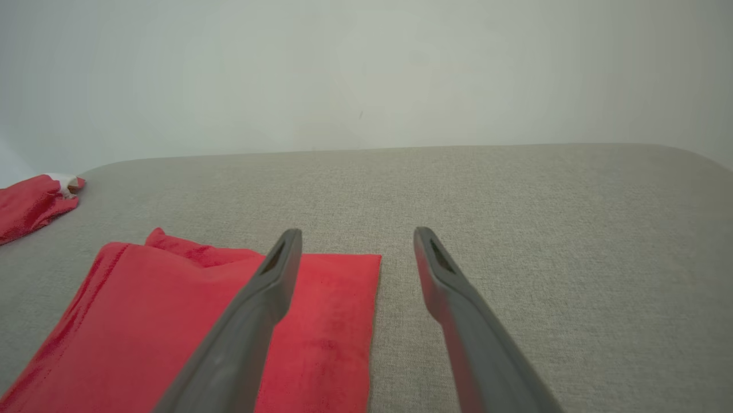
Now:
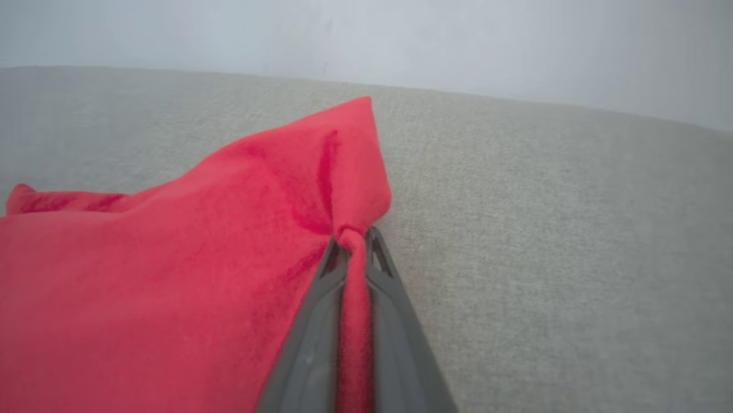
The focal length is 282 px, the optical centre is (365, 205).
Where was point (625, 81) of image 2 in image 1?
[586, 124]
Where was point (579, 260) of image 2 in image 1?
[554, 217]
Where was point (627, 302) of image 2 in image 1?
[587, 233]
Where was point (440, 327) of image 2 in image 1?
[477, 252]
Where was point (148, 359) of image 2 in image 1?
[326, 273]
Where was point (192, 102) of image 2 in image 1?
[291, 167]
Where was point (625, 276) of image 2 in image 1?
[584, 222]
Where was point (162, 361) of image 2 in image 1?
[334, 272]
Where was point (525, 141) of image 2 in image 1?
[512, 164]
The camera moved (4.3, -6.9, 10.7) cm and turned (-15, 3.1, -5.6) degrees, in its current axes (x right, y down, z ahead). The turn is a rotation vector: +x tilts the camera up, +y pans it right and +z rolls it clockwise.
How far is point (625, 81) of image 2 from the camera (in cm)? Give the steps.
In image 1: (586, 124)
Lens distortion: too large to triangulate
Depth by eye ~ 37.3 cm
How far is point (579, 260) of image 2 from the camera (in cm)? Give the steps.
In image 1: (554, 217)
Lens distortion: small
Corrected for the turn = (554, 217) rotated by (15, -3.1, 5.6) degrees = (537, 161)
Parallax in y = 161 - 260 = -99 px
Pixels from centre = 161 - 205 = -44 px
Depth = (focal length * move down - pixels from centre * move ahead) / parallax = (282 * (-6.9) - (-44) * 10.7) / (-99) = (-1945.8 - (-470.8)) / (-99) = -1475 / (-99) = 14.9 cm
